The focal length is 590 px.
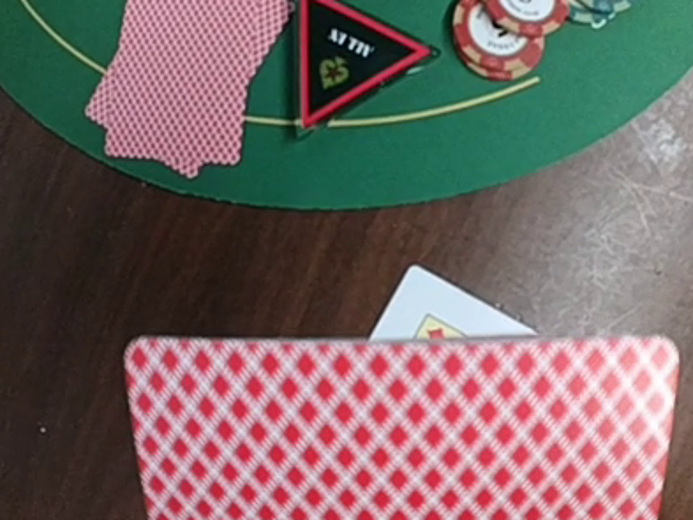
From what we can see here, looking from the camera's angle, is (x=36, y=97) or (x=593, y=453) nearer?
(x=593, y=453)

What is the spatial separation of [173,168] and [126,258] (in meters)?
0.046

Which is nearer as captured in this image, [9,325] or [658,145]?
[658,145]

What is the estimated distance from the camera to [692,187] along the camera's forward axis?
0.241 m

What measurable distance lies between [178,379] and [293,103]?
198 mm

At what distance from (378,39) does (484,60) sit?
0.045 meters

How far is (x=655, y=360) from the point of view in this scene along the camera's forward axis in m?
0.059

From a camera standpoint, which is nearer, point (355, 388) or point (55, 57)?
point (355, 388)

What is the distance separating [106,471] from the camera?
264mm

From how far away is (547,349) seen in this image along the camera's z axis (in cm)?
5.9

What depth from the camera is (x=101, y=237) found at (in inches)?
10.03

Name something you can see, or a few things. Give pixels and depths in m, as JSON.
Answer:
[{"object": "red-backed cards", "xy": [402, 478], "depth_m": 0.062}]

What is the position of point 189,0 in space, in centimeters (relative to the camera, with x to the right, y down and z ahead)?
(-7.2, -11.5, 24.2)

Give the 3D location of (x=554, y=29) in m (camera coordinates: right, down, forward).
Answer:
(0.087, -0.098, 0.227)

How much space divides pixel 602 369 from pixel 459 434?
0.017 m

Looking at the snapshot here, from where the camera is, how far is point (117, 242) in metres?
0.255

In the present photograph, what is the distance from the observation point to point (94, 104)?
248 mm

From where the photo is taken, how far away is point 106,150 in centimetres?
24.9
